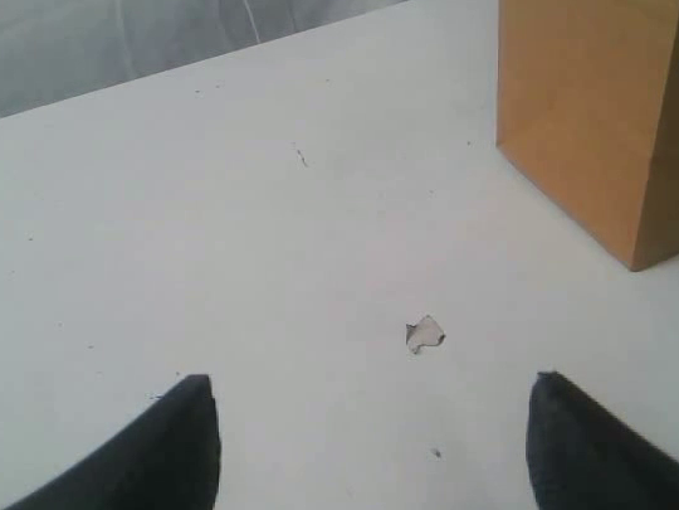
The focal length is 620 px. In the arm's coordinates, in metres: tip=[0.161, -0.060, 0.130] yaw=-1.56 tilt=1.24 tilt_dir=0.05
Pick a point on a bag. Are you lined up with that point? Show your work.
Bag: at (618, 105)
Going straight down, the gripper lands: below the picture
Error right in the picture ≈ 0.113 m
Error up in the picture ≈ 0.200 m
Picture right, in the arm's axes = (cos(yaw), sin(yaw)) = (cos(-1.56), sin(-1.56)) = (0.011, -1.000)
Picture up, in the arm's axes = (-sin(yaw), cos(yaw)) = (1.000, 0.011)
Move = error right × picture right + error up × picture up = 0.113 × (0.011, -1.000) + 0.200 × (1.000, 0.011) = (0.201, -0.111) m
Goal = tip + move = (0.161, -0.060) + (0.201, -0.111) = (0.362, -0.171) m
Length of the move = √(0.201² + (-0.111)²) = 0.230 m
Lined up (within 0.02 m)? 0.230 ≥ 0.02, so no
